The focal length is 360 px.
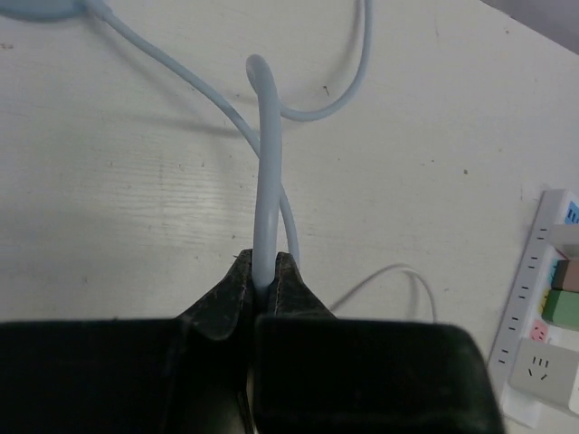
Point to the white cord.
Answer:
[399,267]

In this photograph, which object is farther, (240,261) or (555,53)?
(555,53)

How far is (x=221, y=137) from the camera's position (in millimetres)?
294

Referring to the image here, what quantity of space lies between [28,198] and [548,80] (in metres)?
0.642

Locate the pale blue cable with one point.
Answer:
(266, 181)

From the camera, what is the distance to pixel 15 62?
23.4 centimetres

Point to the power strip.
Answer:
[522, 304]

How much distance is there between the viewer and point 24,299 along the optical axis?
23.4 cm

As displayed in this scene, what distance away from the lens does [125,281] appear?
0.261m

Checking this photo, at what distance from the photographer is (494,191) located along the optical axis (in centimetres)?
44.7

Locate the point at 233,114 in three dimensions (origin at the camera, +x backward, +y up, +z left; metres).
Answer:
(-0.299, 0.089, 0.041)

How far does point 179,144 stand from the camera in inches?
10.99

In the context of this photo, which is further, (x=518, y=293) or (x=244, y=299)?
(x=518, y=293)

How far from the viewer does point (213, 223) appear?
0.290 m

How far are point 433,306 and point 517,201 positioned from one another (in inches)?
7.95

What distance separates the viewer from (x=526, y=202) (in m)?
0.476

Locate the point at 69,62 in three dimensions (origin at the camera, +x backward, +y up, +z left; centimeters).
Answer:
(-24.7, 11.1, 15.0)

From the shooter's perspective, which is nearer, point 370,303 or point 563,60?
point 370,303

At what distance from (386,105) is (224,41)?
17.7cm

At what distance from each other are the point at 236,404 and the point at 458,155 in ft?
1.398
